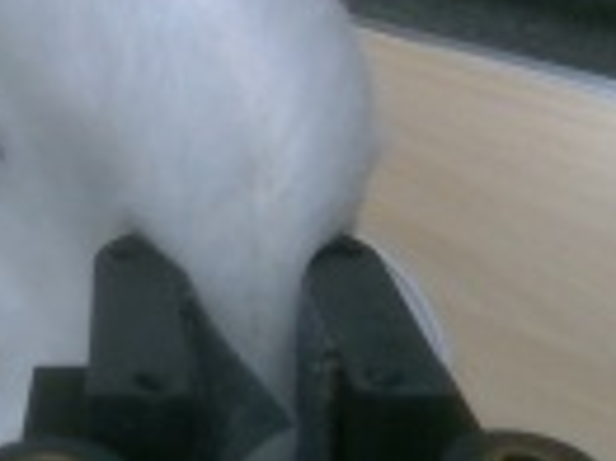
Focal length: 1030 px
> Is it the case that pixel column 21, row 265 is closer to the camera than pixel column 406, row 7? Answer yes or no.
Yes.
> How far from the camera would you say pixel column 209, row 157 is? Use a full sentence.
The depth of pixel column 209, row 157 is 9.4 centimetres.
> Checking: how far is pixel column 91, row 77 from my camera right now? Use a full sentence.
As far as I can tell, pixel column 91, row 77 is 9.6 centimetres from the camera.
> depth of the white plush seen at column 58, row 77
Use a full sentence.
The camera sees the white plush seen at column 58, row 77 at a depth of 9.9 centimetres.
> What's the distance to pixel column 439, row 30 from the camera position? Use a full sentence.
The depth of pixel column 439, row 30 is 140.4 centimetres.
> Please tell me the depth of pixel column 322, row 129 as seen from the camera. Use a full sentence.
From where the picture was taken, pixel column 322, row 129 is about 10.0 centimetres away.
